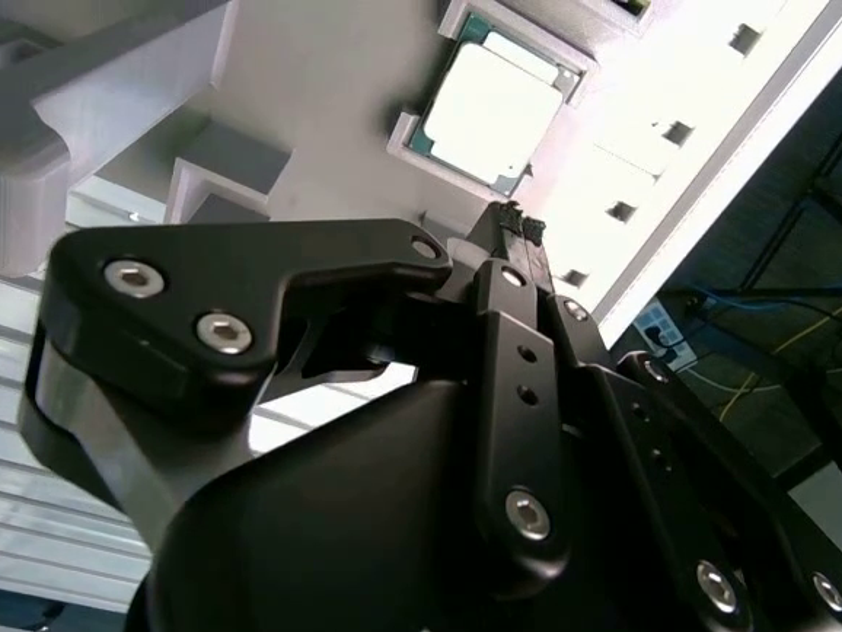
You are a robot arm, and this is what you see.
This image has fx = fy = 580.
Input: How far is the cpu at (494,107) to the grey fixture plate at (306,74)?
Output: 7.3cm.
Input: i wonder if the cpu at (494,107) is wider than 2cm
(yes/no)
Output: Yes.
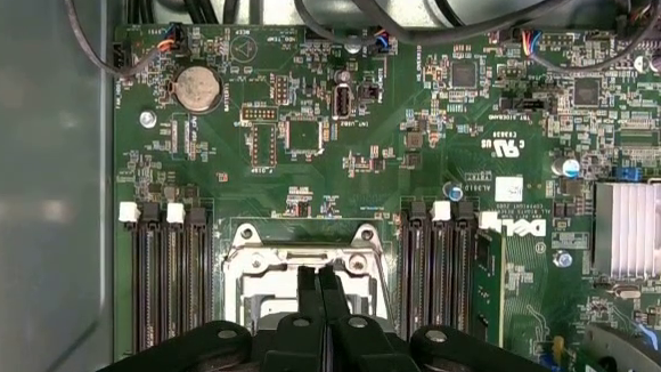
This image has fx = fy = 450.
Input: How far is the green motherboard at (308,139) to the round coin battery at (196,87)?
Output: 5.7cm.
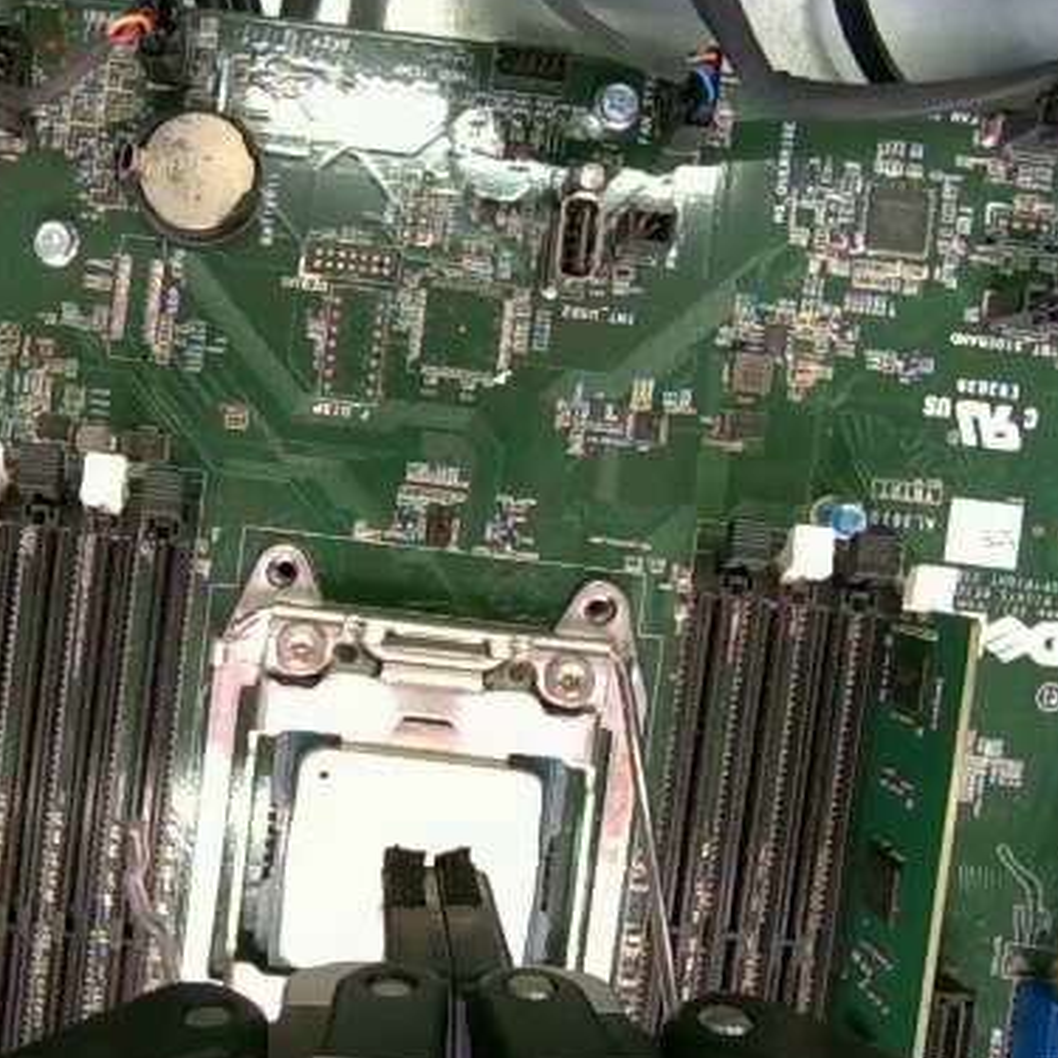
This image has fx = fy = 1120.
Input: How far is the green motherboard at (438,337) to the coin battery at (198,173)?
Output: 5.0cm.
